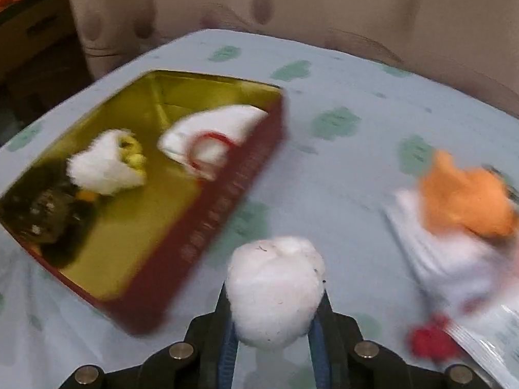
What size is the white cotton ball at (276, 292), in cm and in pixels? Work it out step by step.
Physical size ~ 3.1 cm
Edge pixels: (229, 302), (323, 284)
Size in the image = sqrt((323 - 229)**2 + (302 - 284)**2) = 96 px
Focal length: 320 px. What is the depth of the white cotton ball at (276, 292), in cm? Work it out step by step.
Depth = focal length * physical size / size in the image = 320 * 3.1 / 96 = 10.3 cm
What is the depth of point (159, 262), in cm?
16.9
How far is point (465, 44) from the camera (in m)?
0.312
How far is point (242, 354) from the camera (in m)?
0.173
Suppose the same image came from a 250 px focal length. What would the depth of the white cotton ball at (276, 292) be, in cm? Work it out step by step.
Depth = focal length * physical size / size in the image = 250 * 3.1 / 96 = 8.1 cm
